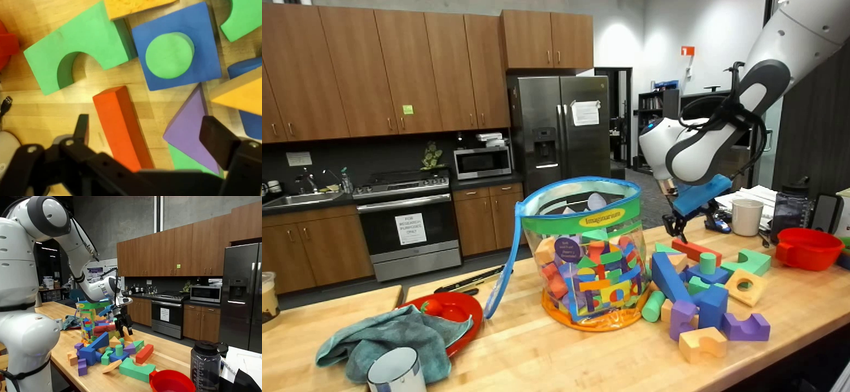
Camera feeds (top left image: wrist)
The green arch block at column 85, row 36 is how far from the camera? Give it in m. Estimated at 0.251 metres.
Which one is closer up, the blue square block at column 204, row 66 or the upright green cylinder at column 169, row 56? Closer: the upright green cylinder
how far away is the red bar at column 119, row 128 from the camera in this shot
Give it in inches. Looks like 10.7 inches.
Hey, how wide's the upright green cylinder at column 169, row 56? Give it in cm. Roughly 3.9 centimetres.
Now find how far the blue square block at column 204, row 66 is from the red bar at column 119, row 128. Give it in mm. They're about 128 millimetres apart.
